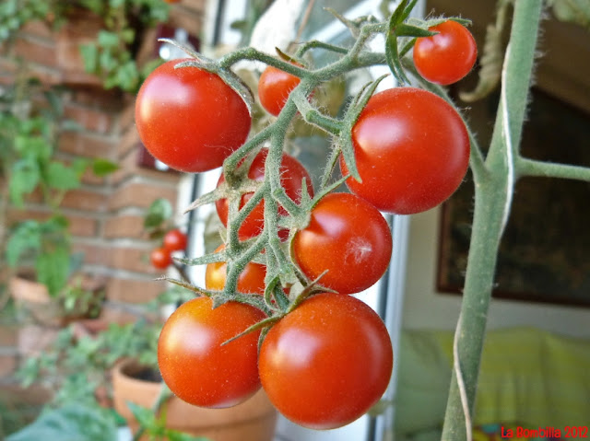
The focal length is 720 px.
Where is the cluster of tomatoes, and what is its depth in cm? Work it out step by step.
Location: (332, 245)
Edges: (232, 405), (448, 21)
Span in the image = √((448 - 232)² + (405 - 21)²) = 441 px
Actual span ≈ 10.5 cm
Distance from the camera = focal length · actual span / span in the image = 720 · 10.5 / 441 = 17.1 cm
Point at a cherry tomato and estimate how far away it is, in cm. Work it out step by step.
Location: (326, 361)
Edges: (280, 411), (372, 310)
Span in the image = √((372 - 280)² + (411 - 310)²) = 137 px
Actual span ≈ 3.2 cm
Distance from the camera = focal length · actual span / span in the image = 720 · 3.2 / 137 = 16.8 cm
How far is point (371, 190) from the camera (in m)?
0.173
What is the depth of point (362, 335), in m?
0.168
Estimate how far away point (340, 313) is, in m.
0.168
